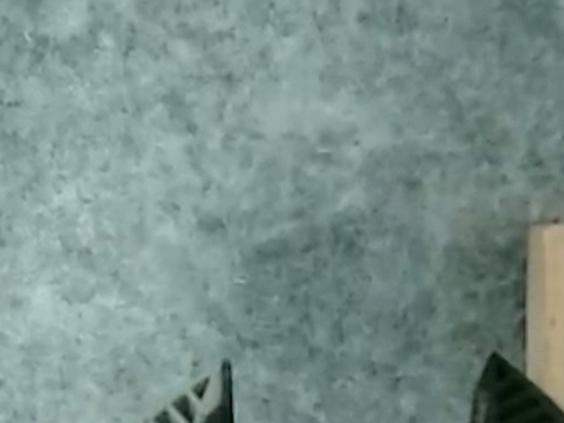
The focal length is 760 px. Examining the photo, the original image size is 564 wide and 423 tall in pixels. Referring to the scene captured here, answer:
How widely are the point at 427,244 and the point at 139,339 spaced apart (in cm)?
5.2

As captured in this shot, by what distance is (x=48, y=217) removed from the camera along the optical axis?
130 millimetres

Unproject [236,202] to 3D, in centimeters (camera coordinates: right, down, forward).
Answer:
(-0.8, -0.2, 13.0)

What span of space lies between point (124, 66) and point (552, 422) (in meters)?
0.087

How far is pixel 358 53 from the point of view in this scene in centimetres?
12.9

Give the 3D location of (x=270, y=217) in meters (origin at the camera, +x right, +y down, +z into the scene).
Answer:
(-0.002, 0.001, 0.130)

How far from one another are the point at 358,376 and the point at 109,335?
0.143ft

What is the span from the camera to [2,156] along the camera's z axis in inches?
5.09

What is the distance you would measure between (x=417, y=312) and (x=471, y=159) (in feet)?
0.090

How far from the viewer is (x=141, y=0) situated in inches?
5.09

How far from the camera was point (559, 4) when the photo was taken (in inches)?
5.08

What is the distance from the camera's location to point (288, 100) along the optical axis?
12.9 cm

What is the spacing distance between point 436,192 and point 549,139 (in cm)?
2.1

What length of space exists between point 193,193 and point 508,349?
61mm

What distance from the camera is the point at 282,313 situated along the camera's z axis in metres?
0.131

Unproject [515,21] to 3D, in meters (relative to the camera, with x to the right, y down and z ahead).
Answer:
(0.039, -0.031, 0.129)

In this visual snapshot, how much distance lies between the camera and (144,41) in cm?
12.9

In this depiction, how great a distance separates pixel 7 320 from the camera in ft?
0.430
